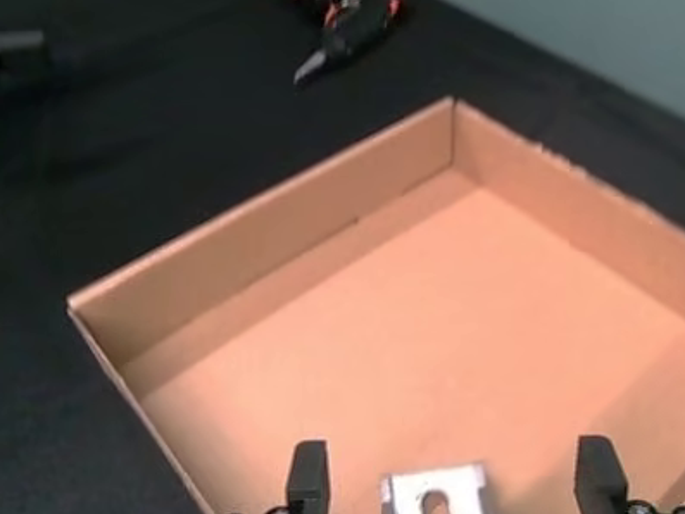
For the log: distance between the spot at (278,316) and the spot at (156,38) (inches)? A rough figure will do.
11

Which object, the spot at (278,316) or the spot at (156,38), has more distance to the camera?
spot at (156,38)

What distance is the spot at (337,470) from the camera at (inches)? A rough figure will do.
10

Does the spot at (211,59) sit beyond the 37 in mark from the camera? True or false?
false

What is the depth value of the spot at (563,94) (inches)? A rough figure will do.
16

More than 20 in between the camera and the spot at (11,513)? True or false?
false

